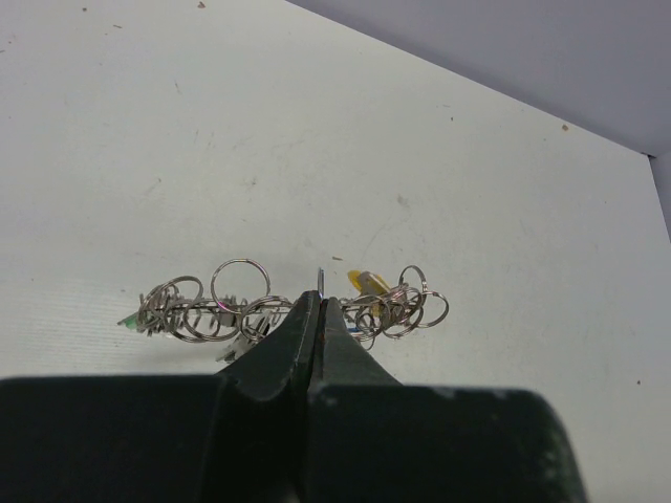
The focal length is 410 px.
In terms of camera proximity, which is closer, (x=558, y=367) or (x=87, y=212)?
(x=87, y=212)

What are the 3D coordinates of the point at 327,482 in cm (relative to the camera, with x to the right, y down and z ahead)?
(0.0, 1.6, 2.9)

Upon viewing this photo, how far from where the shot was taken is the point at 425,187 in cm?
55.2

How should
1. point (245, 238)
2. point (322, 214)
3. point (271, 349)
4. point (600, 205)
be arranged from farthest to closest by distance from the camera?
1. point (600, 205)
2. point (322, 214)
3. point (245, 238)
4. point (271, 349)

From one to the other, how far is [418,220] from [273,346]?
17.99 inches

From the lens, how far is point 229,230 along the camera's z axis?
42.1 centimetres

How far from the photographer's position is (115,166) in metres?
0.393

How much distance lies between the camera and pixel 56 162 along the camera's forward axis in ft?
1.217

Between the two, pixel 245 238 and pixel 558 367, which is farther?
pixel 558 367

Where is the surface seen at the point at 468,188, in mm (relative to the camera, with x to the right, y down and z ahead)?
(192, -97, 586)

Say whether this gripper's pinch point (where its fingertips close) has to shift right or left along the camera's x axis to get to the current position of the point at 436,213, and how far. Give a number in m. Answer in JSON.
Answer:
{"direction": "right", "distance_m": 0.142}

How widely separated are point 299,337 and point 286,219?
1.173 ft

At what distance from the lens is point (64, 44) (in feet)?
1.331

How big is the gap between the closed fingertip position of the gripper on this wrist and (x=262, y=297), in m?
0.273

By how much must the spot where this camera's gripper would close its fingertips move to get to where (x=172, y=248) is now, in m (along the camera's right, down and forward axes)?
(-0.148, -0.024, 0.243)

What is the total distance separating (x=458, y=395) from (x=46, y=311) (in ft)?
1.284

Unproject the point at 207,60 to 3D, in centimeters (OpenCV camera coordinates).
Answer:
(-14.5, -22.5, 46.9)

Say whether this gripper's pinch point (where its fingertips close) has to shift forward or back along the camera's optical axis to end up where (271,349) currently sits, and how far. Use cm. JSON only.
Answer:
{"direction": "back", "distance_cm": 5.6}

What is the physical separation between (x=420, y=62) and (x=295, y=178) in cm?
31.3

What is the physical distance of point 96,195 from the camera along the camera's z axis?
37.8 cm

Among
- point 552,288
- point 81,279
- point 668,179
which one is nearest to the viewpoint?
point 81,279

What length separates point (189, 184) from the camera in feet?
1.369

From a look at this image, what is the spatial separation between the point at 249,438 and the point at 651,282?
0.875 m

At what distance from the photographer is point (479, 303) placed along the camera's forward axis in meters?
0.533

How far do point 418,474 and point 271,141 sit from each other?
473mm

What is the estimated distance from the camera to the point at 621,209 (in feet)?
2.432
